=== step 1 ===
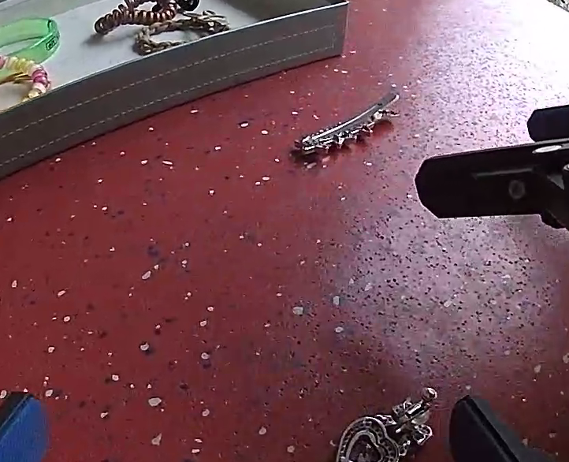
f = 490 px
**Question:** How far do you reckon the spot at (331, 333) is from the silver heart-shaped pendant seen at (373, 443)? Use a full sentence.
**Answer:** As the crow flies, the spot at (331, 333) to the silver heart-shaped pendant seen at (373, 443) is 4.2 cm.

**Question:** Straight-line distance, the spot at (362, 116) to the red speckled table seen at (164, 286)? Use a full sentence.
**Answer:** A straight line from the spot at (362, 116) to the red speckled table seen at (164, 286) would be 13.3 cm long.

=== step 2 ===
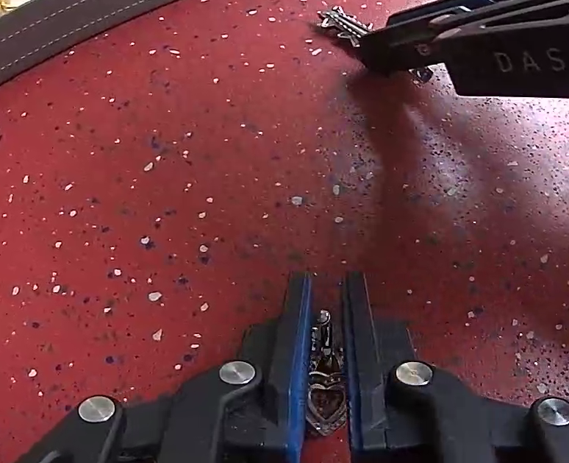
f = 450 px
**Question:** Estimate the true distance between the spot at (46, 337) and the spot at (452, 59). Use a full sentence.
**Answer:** The distance separating the spot at (46, 337) and the spot at (452, 59) is roughly 15.2 cm.

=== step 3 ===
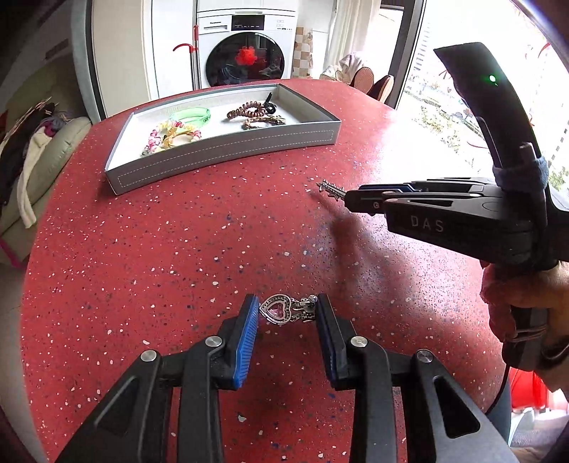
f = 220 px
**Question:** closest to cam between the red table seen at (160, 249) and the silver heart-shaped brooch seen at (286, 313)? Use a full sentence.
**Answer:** Between the red table seen at (160, 249) and the silver heart-shaped brooch seen at (286, 313), the one closer to the camera is the silver heart-shaped brooch.

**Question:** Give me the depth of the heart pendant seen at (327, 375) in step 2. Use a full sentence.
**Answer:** The heart pendant seen at (327, 375) in step 2 is at a depth of 11.9 cm.

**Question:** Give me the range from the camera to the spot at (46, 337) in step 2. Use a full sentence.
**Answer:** From where the picture was taken, the spot at (46, 337) in step 2 is about 13.3 cm away.

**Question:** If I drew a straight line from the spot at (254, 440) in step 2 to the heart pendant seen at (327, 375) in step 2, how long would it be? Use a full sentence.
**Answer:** Going straight from the spot at (254, 440) in step 2 to the heart pendant seen at (327, 375) in step 2 covers 5.1 cm.

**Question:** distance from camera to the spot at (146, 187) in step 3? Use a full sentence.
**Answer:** Along the camera's viewing axis, the spot at (146, 187) in step 3 is 20.1 cm out.

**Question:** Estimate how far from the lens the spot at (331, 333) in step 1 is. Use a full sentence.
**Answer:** The spot at (331, 333) in step 1 appears at a camera distance of 16.1 cm.

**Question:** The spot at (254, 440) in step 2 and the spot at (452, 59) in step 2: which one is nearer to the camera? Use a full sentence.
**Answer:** From the camera's viewpoint, the closer of the spot at (254, 440) in step 2 and the spot at (452, 59) in step 2 is the spot at (254, 440) in step 2.

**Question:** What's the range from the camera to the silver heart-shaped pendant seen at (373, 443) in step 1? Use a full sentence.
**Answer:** In camera coordinates, the silver heart-shaped pendant seen at (373, 443) in step 1 has a depth of 13.1 cm.

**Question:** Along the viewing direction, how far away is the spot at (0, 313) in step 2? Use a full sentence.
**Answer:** The camera sees the spot at (0, 313) in step 2 at a depth of 13.7 cm.

